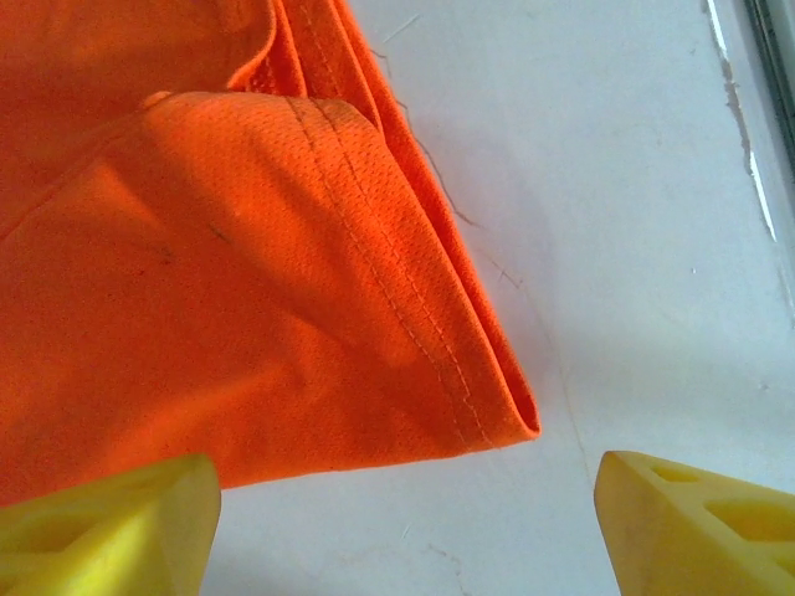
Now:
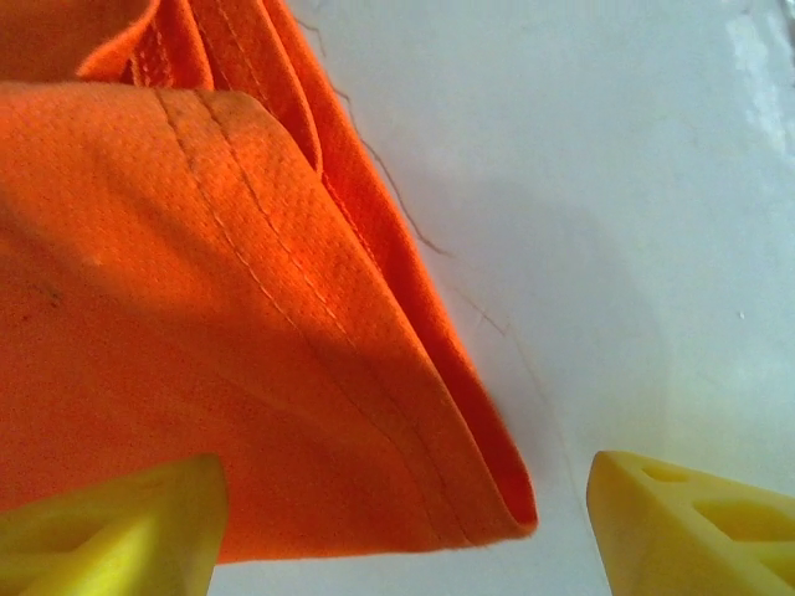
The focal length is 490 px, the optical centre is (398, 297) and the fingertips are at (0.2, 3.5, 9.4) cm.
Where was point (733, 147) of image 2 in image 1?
[687, 147]
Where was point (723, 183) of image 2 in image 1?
[680, 173]
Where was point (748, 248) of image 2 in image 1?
[698, 221]
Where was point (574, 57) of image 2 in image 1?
[572, 80]
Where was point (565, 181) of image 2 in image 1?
[564, 170]
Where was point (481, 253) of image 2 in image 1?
[501, 224]
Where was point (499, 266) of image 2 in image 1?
[515, 234]
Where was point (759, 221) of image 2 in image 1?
[706, 200]
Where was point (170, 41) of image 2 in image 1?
[277, 63]
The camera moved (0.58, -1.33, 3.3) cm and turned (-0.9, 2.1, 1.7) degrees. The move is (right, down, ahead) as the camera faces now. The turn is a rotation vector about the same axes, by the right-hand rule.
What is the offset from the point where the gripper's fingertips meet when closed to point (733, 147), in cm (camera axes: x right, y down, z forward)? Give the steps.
Match in image 1: (687, 147)
Lens distortion: small
Without the rotation = (687, 147) rotated by (0.9, -2.1, -1.7) degrees = (660, 134)
Parallax in x = 660 - 733 = -73 px
Pixels from centre = 660 - 398 = 262 px
Depth = (focal length × move right - pixels from centre × move ahead) / parallax = (490 × 0.58 - 262 × 3.3) / (-73) = (284.2 - 864.6) / (-73) = -580.4 / (-73) = 8.0 cm
Right of the camera = (x - centre x) × depth / focal length = (733 - 398) × 8.0 / 490 = 5.5 cm
Down from the camera = (y - centre y) × depth / focal length = (147 - 297) × 8.0 / 490 = -2.4 cm
From the fingertips = (right, down, depth) - fingertips = (5.5, -2.4, 8.0) - (0.2, 3.5, 9.4) = (5.3, -5.9, -1.4) cm
Between the fingers? no
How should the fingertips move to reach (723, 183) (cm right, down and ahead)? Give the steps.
Match in image 1: (680, 173)
Lens distortion: small
Without the rotation = (680, 173) rotated by (0.9, -2.1, -1.7) degrees = (654, 159)
Parallax in x = 654 - 723 = -69 px
Pixels from centre = 654 - 398 = 256 px
Depth = (focal length × move right - pixels from centre × move ahead) / parallax = (490 × 0.58 - 256 × 3.3) / (-69) = (284.2 - 844.8) / (-69) = -560.6 / (-69) = 8.1 cm
Right of the camera = (x - centre x) × depth / focal length = (723 - 398) × 8.1 / 490 = 5.4 cm
Down from the camera = (y - centre y) × depth / focal length = (183 - 297) × 8.1 / 490 = -1.9 cm
From the fingertips = (right, down, depth) - fingertips = (5.4, -1.9, 8.1) - (0.2, 3.5, 9.4) = (5.2, -5.4, -1.3) cm
Between the fingers? no
